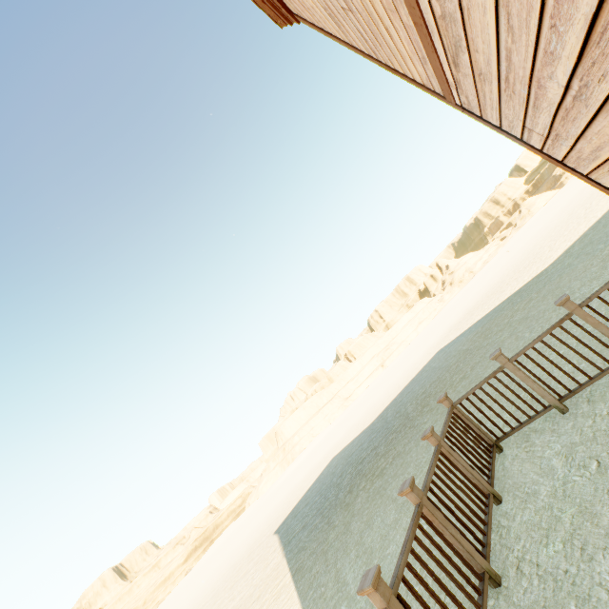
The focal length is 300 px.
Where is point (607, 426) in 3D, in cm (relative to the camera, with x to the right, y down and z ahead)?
(305, 123, 307)

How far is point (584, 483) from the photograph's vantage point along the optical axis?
275 cm

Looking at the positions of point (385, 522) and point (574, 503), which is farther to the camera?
point (385, 522)

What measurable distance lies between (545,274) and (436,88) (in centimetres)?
1088

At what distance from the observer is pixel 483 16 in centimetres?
191

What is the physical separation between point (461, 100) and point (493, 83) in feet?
3.55

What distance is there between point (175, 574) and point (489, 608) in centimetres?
9729

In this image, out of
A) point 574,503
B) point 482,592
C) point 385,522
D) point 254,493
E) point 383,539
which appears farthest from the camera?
point 254,493

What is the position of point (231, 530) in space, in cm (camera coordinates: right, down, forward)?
(-1570, 4875, 6569)

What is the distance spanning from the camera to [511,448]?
13.6 feet

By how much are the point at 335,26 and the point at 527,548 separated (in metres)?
6.24

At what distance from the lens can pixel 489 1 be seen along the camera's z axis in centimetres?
175

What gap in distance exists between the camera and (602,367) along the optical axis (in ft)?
12.9

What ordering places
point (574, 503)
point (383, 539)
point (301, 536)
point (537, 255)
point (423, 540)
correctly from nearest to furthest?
point (574, 503) < point (423, 540) < point (383, 539) < point (301, 536) < point (537, 255)

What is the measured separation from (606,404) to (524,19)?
3.76 m

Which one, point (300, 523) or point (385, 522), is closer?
point (385, 522)

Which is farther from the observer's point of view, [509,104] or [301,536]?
[301,536]

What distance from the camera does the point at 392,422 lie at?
1320 centimetres

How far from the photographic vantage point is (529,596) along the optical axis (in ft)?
7.72

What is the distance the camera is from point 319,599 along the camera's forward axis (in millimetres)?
5273

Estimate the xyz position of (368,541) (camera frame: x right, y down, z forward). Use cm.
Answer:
(116, 429, 550)

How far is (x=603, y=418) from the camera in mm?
3205

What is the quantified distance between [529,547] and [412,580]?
5.40 feet
